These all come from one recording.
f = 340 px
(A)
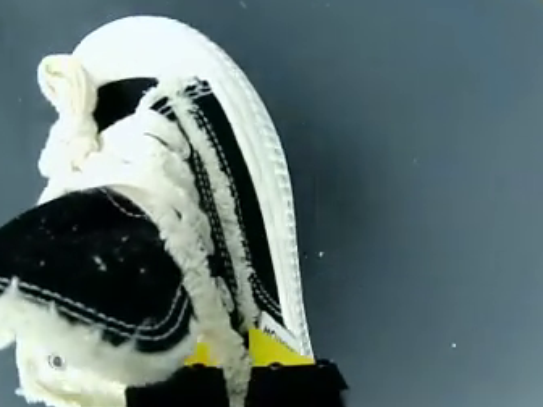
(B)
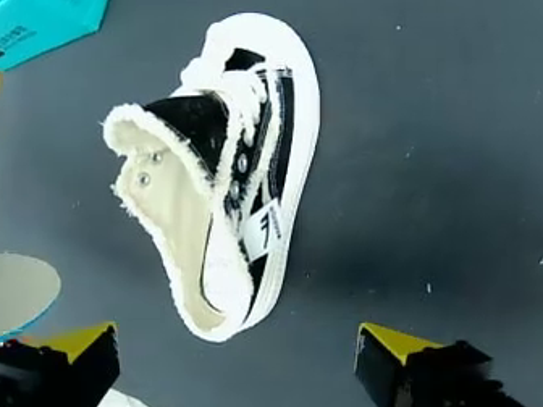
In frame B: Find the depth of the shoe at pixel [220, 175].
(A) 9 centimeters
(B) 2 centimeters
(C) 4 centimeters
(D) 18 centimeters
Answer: (D) 18 centimeters
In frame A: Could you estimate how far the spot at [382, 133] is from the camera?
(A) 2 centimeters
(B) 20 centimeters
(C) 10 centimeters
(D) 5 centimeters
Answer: (B) 20 centimeters
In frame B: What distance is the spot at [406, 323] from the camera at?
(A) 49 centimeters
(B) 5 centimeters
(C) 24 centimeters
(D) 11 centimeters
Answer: (C) 24 centimeters
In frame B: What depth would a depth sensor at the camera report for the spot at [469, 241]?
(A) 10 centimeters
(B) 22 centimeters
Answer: (B) 22 centimeters
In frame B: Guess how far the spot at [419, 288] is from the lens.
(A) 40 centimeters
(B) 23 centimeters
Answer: (B) 23 centimeters
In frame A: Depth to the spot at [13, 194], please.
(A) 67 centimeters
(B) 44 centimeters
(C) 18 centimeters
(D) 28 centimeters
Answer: (C) 18 centimeters
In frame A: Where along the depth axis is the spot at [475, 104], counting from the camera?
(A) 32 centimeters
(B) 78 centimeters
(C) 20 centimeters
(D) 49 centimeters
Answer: (C) 20 centimeters
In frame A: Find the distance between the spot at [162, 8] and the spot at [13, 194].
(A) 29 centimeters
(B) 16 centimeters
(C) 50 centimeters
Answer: (B) 16 centimeters
